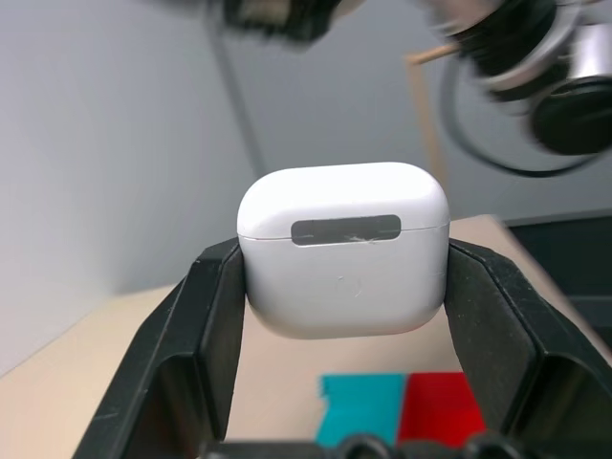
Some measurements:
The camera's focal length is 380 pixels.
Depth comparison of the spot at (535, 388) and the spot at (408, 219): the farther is the spot at (408, 219).
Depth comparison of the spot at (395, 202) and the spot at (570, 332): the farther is the spot at (395, 202).
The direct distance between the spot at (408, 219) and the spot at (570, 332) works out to 3.5 cm.
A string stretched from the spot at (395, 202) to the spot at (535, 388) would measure 4.2 cm.
